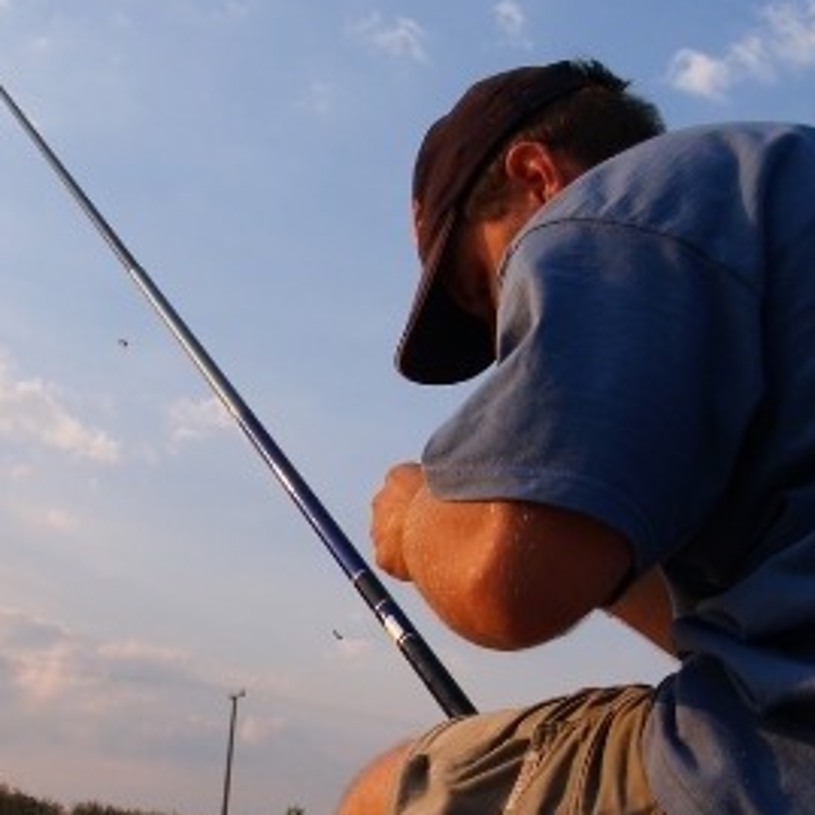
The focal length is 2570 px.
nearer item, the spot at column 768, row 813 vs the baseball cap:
spot at column 768, row 813
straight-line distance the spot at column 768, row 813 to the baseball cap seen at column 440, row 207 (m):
0.7
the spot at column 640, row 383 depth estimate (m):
1.7
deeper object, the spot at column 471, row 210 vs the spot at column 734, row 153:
spot at column 471, row 210
